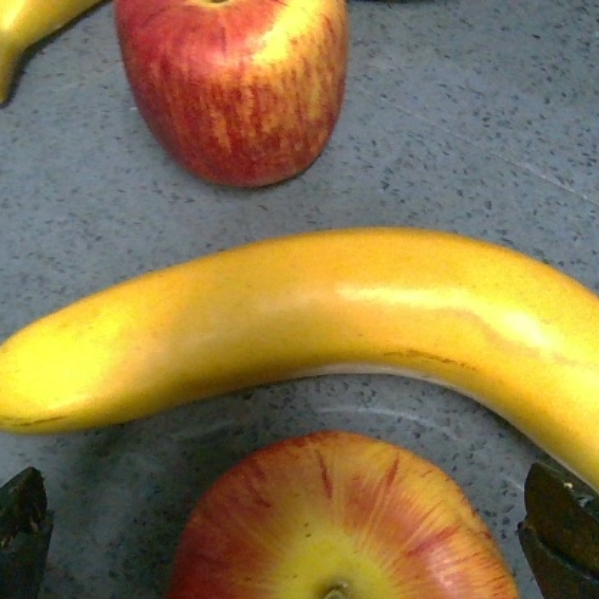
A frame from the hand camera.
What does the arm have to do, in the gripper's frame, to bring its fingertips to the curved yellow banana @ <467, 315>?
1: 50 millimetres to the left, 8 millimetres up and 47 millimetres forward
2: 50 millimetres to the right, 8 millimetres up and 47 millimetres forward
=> 2
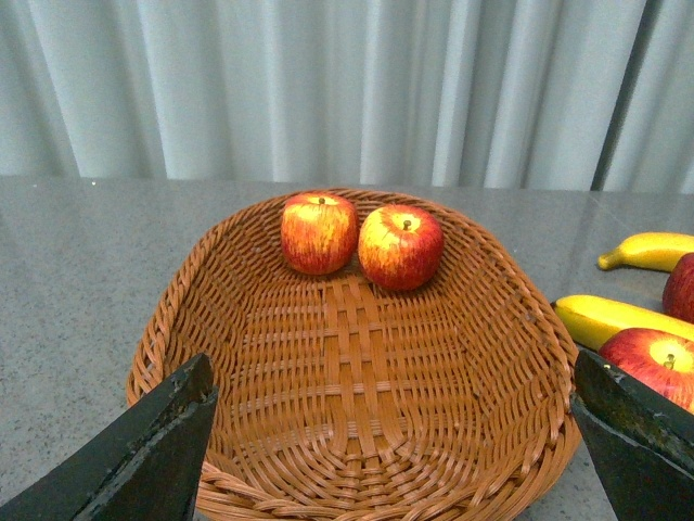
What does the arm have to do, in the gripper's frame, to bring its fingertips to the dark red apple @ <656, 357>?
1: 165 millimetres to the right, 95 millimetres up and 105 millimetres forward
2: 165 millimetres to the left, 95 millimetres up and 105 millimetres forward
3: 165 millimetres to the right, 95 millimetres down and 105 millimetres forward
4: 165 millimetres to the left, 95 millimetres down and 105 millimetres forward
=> 3
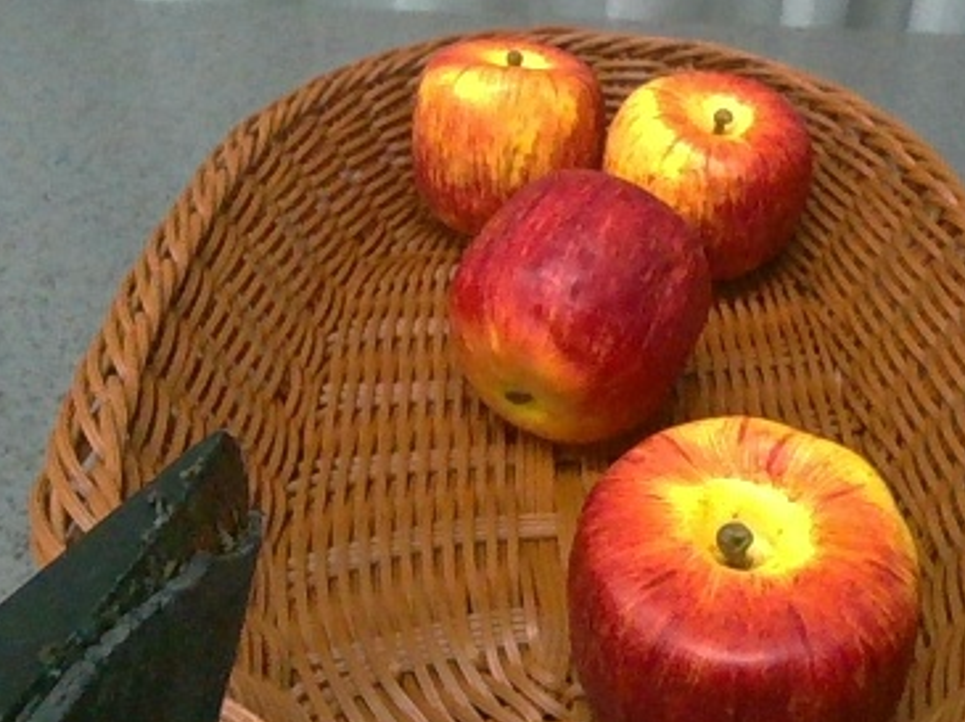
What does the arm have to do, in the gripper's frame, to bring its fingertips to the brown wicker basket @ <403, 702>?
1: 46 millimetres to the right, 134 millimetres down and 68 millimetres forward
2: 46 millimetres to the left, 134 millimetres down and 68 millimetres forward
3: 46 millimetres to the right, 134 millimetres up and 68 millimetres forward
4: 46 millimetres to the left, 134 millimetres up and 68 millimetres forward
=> 2
